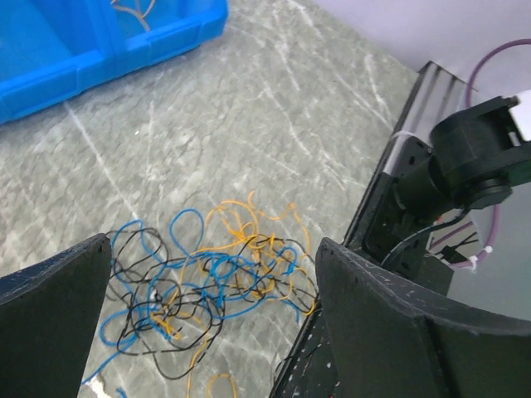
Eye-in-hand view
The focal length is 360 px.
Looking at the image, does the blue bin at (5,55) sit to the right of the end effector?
No
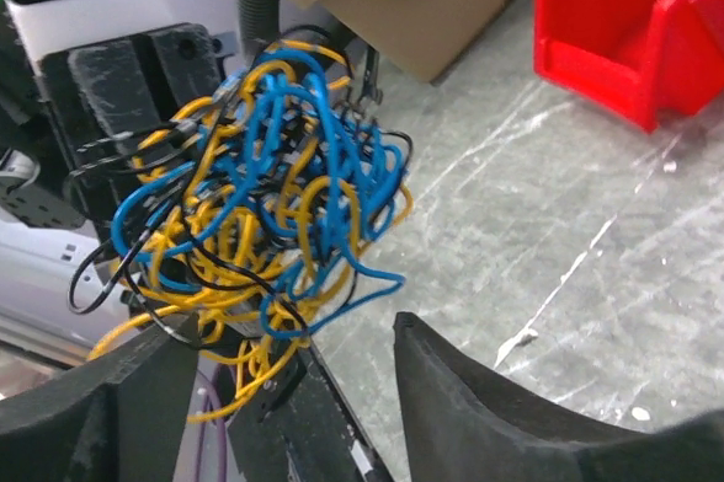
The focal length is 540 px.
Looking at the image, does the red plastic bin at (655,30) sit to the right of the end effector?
Yes
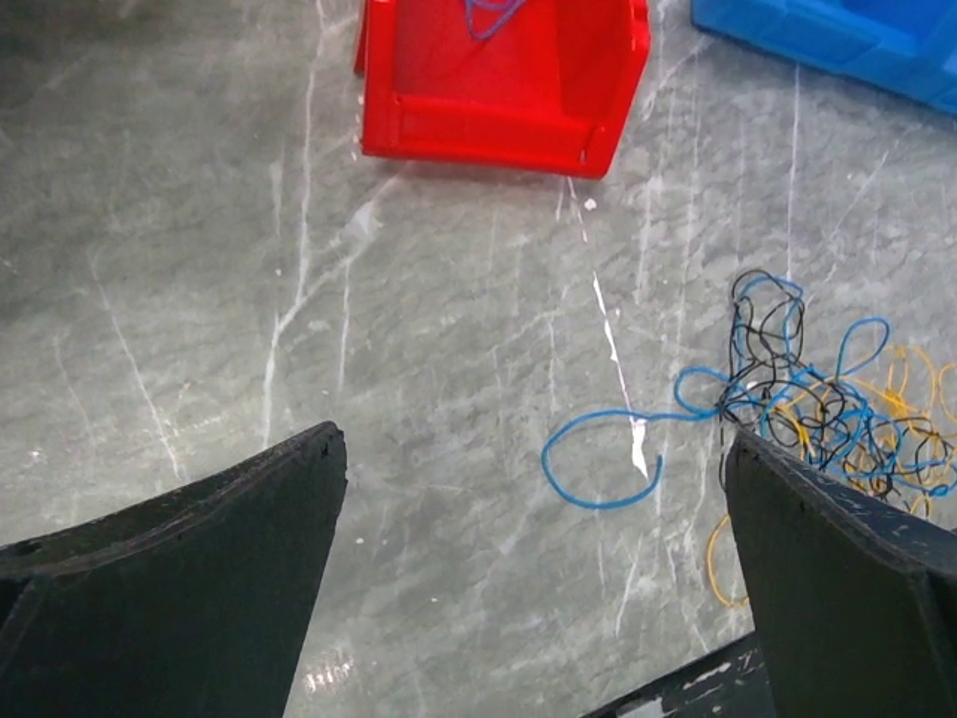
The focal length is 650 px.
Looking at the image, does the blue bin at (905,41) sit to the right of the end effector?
Yes
